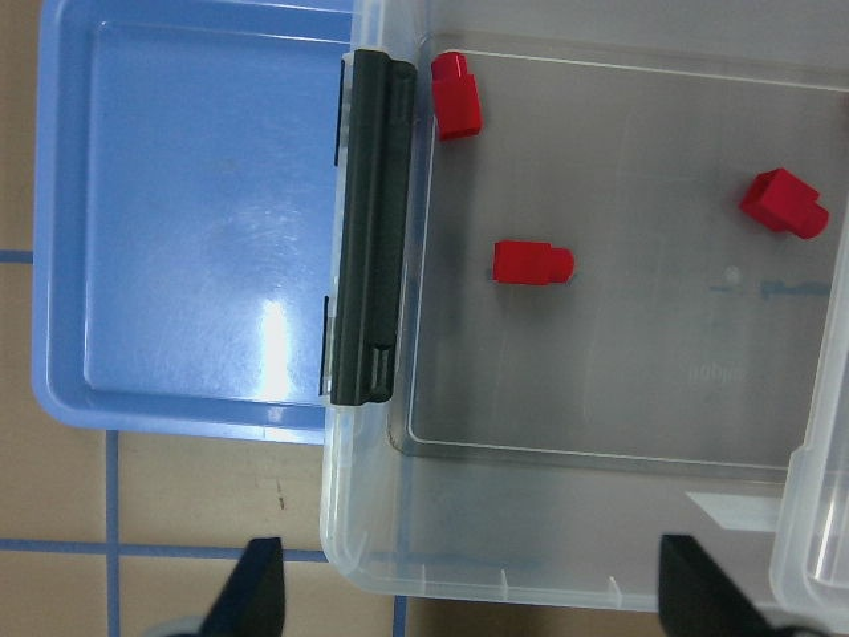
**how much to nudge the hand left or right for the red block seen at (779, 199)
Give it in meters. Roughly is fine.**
Right by 0.25 m.

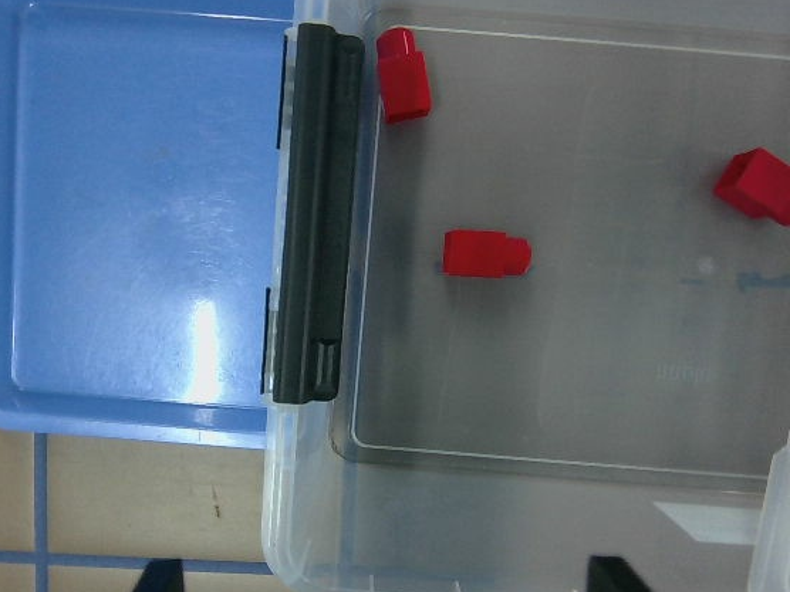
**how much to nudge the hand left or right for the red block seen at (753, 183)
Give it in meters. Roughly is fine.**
Right by 0.27 m.

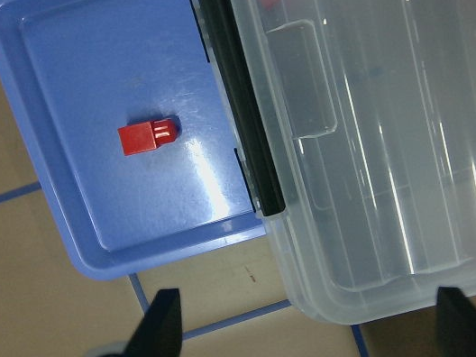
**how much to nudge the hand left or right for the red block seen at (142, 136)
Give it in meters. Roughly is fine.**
Left by 0.16 m.

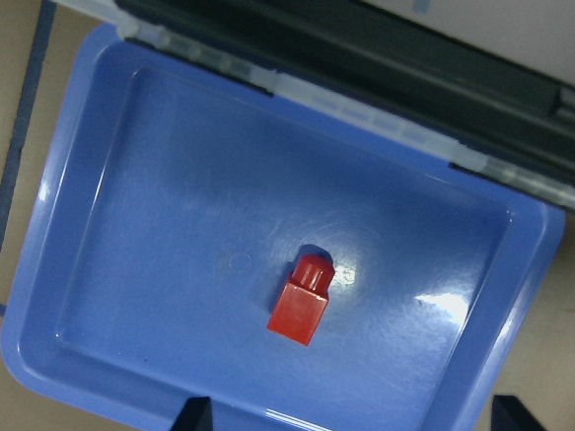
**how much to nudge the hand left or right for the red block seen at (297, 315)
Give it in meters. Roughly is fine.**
Left by 0.03 m.

